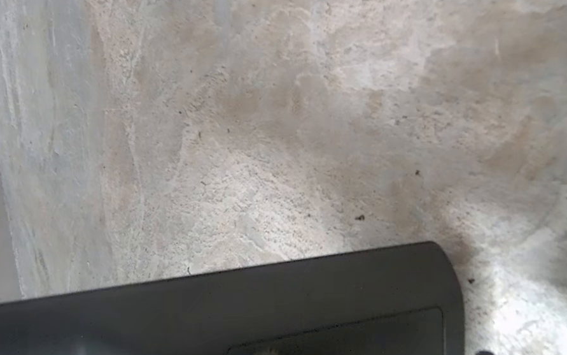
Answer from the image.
the cover panel seen at (343, 351)–the point at (235, 157) distance: 100mm
d(the point at (536, 92), the point at (356, 65)): 56mm
closer to viewer the point at (328, 116) vs the cover panel seen at (343, 351): The cover panel seen at (343, 351)
estimated depth of the point at (359, 231): 145mm
the point at (494, 123) / the point at (212, 74) distance: 122mm
camera range to the point at (356, 65): 131mm
distance from camera to the point at (235, 157): 187mm
the point at (536, 92) range from camera: 94mm
